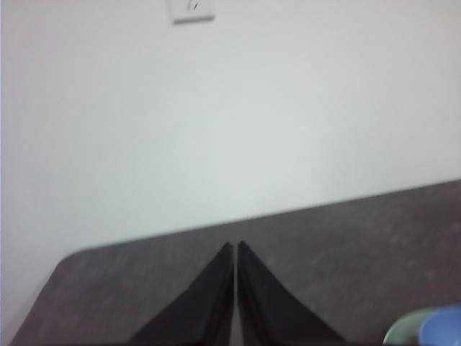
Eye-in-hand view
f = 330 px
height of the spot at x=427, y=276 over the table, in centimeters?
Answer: 0
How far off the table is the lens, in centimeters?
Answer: 37
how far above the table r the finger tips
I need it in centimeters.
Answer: 31
